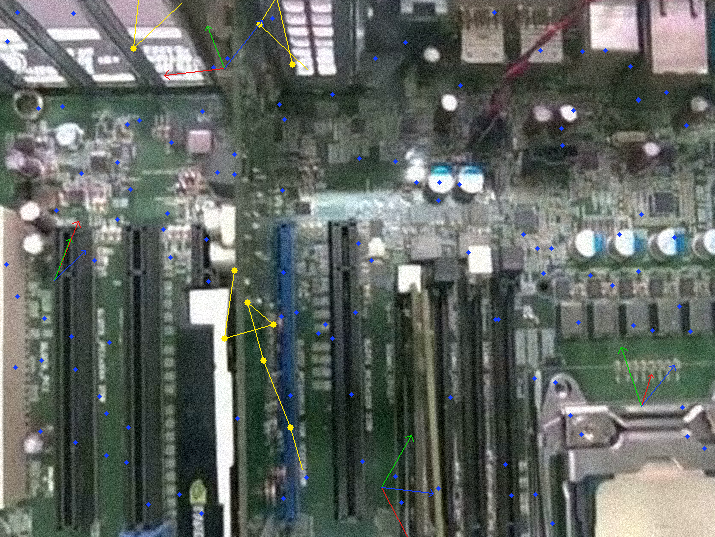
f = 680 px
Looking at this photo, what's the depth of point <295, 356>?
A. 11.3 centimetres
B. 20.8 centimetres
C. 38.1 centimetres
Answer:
B. 20.8 centimetres
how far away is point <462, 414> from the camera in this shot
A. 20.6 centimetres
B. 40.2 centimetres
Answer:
A. 20.6 centimetres
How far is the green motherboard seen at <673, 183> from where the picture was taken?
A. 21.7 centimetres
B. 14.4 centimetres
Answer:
A. 21.7 centimetres
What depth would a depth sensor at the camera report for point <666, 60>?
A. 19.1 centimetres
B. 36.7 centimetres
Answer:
A. 19.1 centimetres
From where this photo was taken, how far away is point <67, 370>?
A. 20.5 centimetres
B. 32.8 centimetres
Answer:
A. 20.5 centimetres
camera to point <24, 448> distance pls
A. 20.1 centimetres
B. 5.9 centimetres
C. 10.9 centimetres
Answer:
A. 20.1 centimetres
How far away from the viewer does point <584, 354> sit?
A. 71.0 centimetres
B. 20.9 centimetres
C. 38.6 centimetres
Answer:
B. 20.9 centimetres
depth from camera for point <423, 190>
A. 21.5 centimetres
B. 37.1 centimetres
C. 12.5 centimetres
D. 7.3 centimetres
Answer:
A. 21.5 centimetres
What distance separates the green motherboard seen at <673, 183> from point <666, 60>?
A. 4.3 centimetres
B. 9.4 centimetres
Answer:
A. 4.3 centimetres
